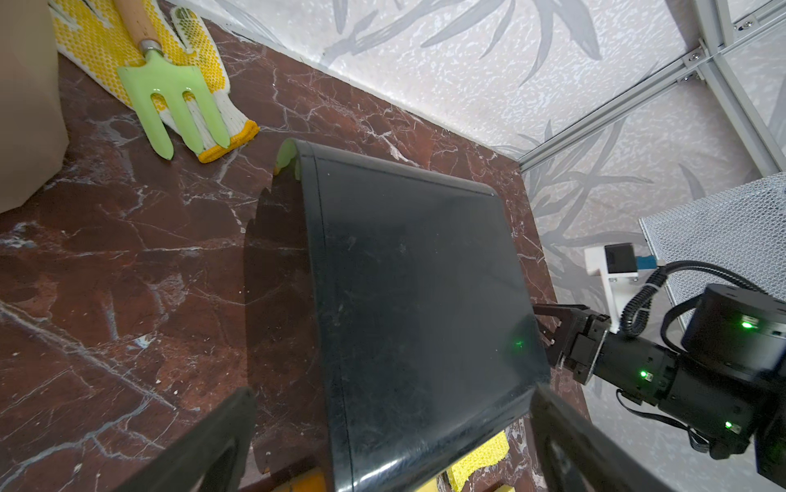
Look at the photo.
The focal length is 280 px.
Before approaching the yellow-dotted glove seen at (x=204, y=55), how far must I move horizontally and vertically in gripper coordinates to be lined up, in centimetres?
21.3 cm left, 12.6 cm up
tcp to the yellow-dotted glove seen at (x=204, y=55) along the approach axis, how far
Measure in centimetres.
31.0 cm
